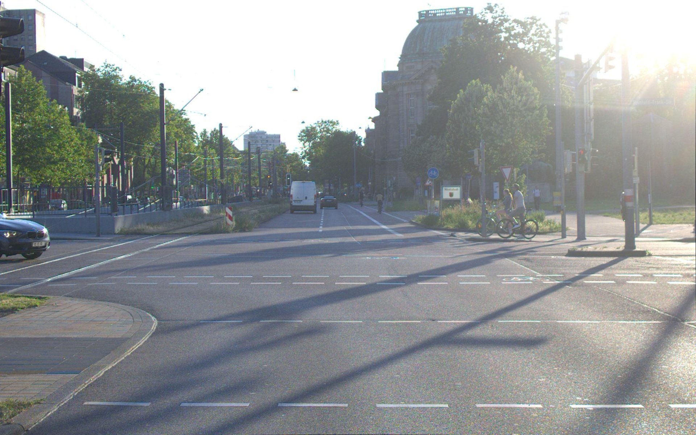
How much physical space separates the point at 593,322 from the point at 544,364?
12.6ft

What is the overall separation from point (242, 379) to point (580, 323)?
5.94m

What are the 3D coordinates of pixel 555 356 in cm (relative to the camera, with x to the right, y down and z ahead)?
(201, 136, 1187)

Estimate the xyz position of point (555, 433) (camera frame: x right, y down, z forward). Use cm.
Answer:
(135, 141, 801)

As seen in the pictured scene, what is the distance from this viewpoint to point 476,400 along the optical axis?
9.33 m

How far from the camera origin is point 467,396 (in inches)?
377

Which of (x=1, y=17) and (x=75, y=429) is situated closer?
(x=75, y=429)

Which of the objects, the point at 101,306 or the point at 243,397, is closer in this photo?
the point at 243,397

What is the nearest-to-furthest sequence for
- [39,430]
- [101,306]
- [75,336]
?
[39,430] < [75,336] < [101,306]

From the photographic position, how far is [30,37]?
38.4 ft

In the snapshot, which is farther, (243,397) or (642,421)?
(243,397)

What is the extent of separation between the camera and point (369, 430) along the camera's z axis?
816 cm

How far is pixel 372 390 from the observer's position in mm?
9733

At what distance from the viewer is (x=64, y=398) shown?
915cm

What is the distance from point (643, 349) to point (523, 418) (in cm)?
426

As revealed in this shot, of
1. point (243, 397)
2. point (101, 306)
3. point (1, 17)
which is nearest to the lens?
point (243, 397)

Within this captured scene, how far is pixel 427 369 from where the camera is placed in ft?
35.8

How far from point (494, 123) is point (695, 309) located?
42.3 metres

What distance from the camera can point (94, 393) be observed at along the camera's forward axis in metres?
9.49

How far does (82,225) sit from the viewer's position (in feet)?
156

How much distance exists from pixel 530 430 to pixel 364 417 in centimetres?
115

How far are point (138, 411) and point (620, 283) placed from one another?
13664 mm

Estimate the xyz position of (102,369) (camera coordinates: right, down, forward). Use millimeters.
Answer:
(-2103, 1342, 10714)
